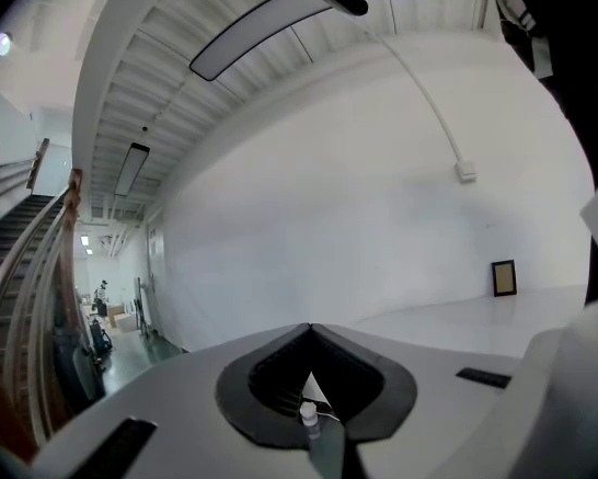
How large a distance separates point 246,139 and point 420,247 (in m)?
1.404

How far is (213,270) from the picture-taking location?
1340mm

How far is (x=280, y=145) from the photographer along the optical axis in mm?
1035

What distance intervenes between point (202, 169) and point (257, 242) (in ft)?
3.709

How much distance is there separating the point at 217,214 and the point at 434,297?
1571 millimetres

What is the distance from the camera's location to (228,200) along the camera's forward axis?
1.268m

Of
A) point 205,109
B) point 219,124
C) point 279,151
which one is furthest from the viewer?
point 219,124

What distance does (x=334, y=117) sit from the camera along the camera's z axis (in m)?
0.855

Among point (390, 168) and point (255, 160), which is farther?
point (255, 160)

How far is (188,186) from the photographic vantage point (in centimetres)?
164.4

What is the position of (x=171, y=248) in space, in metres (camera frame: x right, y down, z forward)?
(-1.618, 0.103, 1.833)

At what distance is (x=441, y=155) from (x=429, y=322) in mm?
796

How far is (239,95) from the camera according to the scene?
47.48 inches

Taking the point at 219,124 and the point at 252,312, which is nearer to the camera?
the point at 252,312

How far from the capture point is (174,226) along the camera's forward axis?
179.1 cm

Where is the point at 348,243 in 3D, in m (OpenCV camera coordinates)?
(0.247, 0.022, 0.798)

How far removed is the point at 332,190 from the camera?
2.793 ft

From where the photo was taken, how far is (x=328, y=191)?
0.863 metres

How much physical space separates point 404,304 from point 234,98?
79.52 inches

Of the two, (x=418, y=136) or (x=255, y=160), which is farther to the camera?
(x=255, y=160)

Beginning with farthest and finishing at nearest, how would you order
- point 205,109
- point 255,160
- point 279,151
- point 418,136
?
1. point 205,109
2. point 255,160
3. point 279,151
4. point 418,136

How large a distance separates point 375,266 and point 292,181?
67.1 cm

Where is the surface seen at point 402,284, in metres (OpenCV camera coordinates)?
(0.473, 0.207, 0.662)
